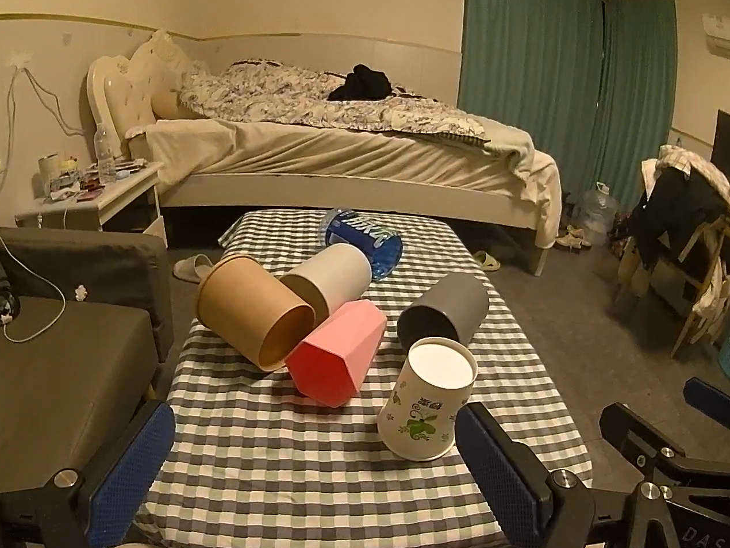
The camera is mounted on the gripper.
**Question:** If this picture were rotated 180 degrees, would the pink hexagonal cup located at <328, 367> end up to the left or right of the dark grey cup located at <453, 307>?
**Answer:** right

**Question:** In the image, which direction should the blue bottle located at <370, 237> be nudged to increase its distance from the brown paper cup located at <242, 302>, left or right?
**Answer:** right

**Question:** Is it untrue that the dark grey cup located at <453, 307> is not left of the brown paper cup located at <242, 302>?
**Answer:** no

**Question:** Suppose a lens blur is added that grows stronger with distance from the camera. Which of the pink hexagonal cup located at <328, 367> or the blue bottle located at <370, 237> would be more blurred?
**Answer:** the blue bottle

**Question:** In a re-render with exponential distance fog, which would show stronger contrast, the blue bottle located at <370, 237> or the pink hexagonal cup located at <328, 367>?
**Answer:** the pink hexagonal cup

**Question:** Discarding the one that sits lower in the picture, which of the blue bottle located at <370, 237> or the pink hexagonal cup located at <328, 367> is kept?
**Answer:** the blue bottle

